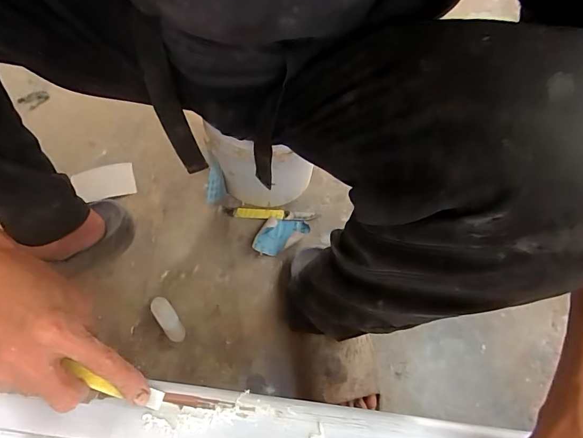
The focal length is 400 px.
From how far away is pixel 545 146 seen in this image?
15.7 cm

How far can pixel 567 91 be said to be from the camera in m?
0.157

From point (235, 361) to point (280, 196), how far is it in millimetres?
271

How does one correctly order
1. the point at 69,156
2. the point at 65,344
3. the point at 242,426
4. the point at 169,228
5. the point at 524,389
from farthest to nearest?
the point at 69,156
the point at 169,228
the point at 524,389
the point at 242,426
the point at 65,344

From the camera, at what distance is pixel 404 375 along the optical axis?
22.15 inches

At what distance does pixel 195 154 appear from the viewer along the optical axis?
1.773ft

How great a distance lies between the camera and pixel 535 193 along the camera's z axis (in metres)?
0.163

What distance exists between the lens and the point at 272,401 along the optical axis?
1.070 feet

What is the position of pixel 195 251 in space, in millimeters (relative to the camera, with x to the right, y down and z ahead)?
(-157, 54, 646)

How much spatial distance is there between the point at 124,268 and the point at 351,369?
0.374m

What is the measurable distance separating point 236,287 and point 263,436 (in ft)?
1.060

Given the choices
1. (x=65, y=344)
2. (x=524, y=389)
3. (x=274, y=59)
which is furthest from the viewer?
(x=524, y=389)

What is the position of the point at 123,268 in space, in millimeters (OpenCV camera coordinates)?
(-265, 78, 619)

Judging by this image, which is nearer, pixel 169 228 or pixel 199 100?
pixel 199 100

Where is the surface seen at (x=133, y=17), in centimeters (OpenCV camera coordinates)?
(-15.2, -19.3, 37.3)

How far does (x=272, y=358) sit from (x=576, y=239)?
0.468 meters

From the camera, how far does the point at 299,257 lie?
61.3cm

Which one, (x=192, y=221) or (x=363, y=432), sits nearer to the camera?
(x=363, y=432)

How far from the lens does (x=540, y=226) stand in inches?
6.70

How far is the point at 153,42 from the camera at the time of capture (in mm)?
389

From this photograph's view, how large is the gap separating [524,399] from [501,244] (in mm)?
486

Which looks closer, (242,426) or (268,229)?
(242,426)

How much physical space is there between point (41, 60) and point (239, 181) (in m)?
0.316
